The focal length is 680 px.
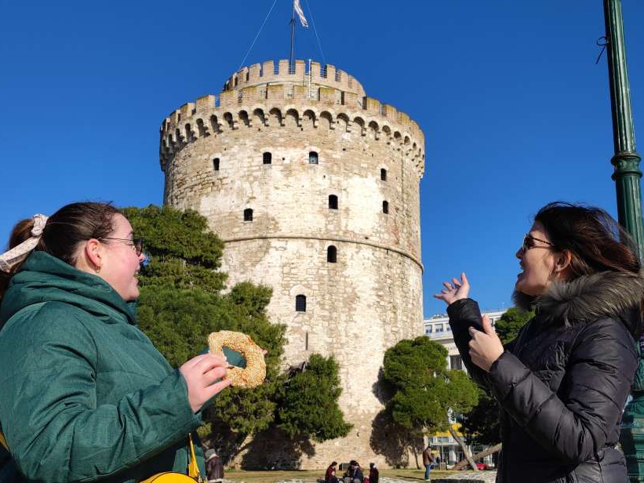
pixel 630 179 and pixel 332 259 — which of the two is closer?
pixel 630 179

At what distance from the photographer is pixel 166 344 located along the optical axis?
1926 centimetres

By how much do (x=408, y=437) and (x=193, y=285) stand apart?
9488 mm

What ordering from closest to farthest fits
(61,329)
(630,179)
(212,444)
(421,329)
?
(61,329) < (630,179) < (212,444) < (421,329)

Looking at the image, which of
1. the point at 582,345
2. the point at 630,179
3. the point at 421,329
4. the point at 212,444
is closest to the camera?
the point at 582,345

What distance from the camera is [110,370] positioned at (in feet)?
6.14

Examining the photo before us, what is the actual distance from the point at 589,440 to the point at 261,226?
915 inches

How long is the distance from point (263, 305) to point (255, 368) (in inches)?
814

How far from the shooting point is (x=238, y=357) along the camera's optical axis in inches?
85.1

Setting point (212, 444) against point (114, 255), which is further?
point (212, 444)

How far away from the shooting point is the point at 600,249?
246 cm

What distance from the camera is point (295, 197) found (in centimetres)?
2524

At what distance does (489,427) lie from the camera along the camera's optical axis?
29552 mm

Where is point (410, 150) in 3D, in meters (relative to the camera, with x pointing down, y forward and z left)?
(-3.84, 28.41, -3.73)

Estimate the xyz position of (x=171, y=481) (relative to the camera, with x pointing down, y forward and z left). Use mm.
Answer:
(598, 1722, 375)

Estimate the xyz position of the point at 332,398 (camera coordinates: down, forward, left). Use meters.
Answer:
(5.12, 22.19, -0.36)

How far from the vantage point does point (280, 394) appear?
22.3 m

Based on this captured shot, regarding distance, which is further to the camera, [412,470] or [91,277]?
[412,470]

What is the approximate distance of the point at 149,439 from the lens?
1.67 meters

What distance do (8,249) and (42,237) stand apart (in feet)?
0.79

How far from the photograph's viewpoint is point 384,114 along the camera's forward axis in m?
27.3

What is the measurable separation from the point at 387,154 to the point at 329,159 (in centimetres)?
290

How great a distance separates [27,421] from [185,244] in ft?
71.1
